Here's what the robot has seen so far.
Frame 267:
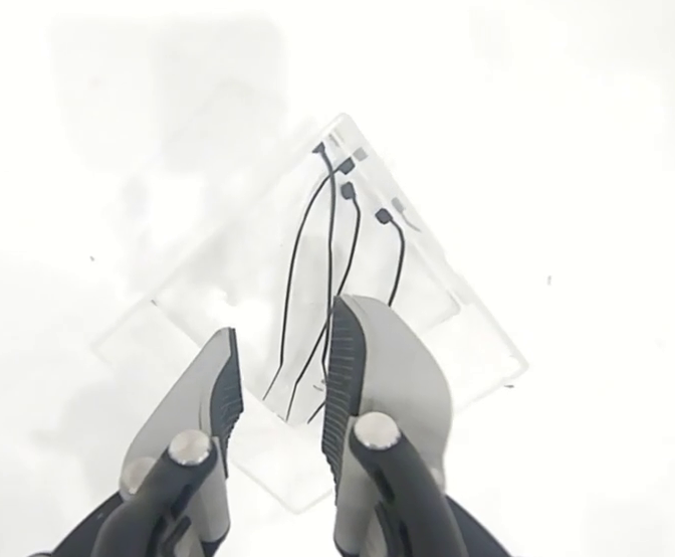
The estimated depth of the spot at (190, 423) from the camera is 9 cm.
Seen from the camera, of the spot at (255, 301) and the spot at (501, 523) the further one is the spot at (501, 523).
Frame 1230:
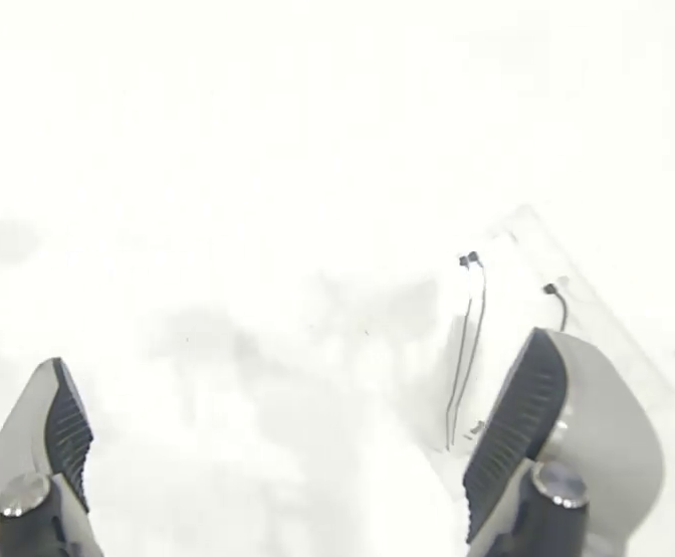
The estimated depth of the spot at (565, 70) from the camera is 23 cm.
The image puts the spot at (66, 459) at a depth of 8 cm.
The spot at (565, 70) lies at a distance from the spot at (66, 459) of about 25 cm.
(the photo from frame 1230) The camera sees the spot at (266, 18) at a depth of 26 cm.
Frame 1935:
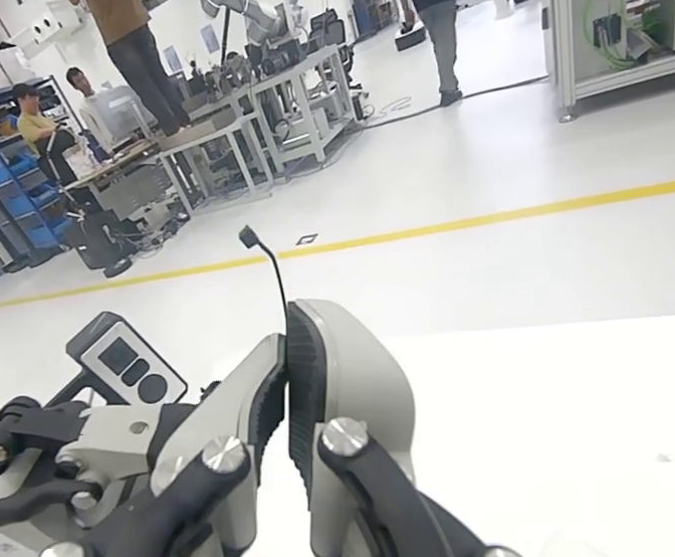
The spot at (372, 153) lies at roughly 384 cm from the camera.
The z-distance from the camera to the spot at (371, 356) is 10 cm.
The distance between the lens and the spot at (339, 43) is 436 cm.
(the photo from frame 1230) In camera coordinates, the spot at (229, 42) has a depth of 26 cm.
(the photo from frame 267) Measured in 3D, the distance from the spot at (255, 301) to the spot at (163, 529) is 10 cm.
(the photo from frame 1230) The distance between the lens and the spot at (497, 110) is 24 cm.
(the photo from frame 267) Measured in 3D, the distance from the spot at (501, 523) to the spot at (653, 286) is 13 cm.
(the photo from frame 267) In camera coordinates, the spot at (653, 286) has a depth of 19 cm.
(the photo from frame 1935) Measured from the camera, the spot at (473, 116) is 381 cm away.
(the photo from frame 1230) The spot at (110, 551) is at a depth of 27 cm.
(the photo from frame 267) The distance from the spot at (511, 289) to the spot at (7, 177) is 18 cm.
